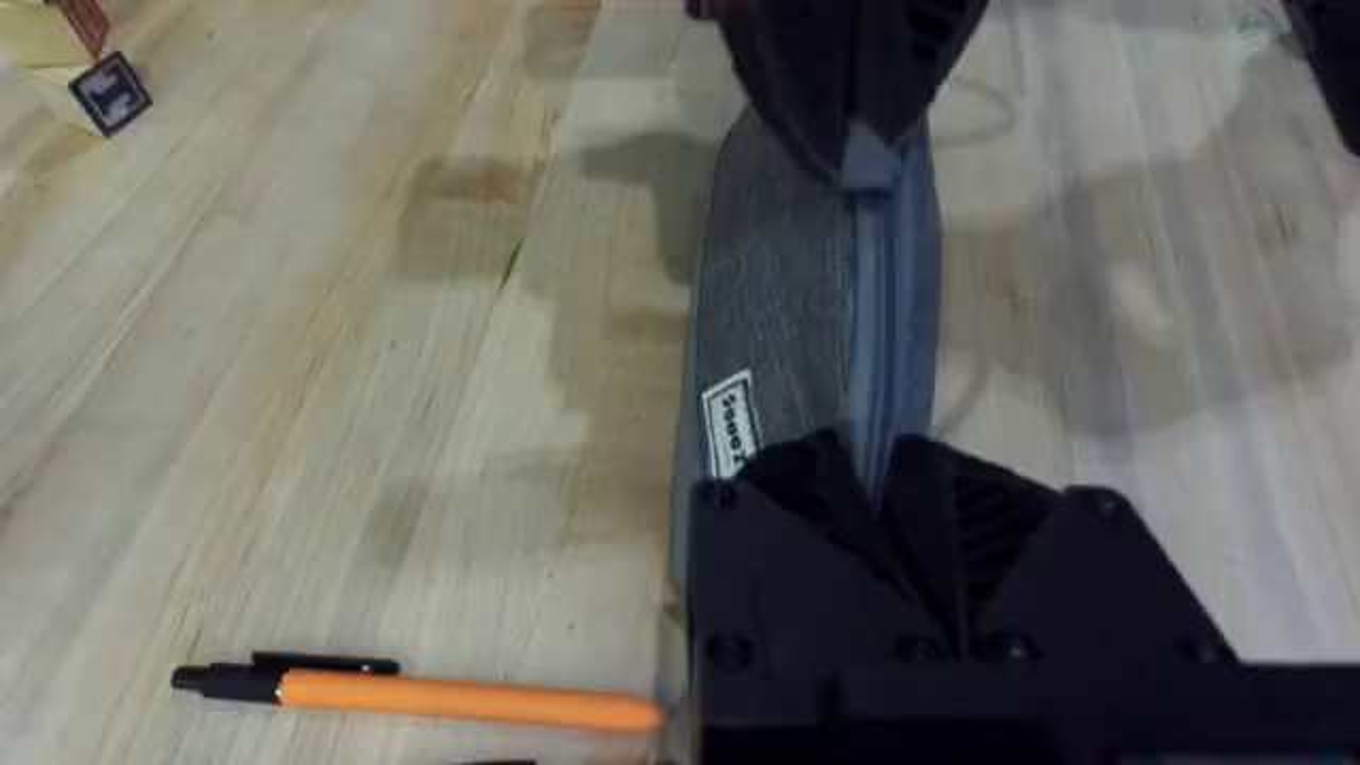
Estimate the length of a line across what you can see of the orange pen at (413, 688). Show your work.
True size ~ 14.3 cm
Edges: (175, 671), (656, 707)
Size in pixels = sqrt((656 - 175)**2 + (707 - 671)**2) = 482 px
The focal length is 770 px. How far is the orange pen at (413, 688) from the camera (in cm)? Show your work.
Depth = focal length * true size / size in pixels = 770 * 14.3 / 482 = 22.8 cm
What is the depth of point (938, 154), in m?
0.368
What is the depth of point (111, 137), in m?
0.359
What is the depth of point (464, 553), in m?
0.259
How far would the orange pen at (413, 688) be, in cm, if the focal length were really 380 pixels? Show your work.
Depth = focal length * true size / size in pixels = 380 * 14.3 / 482 = 11.3 cm
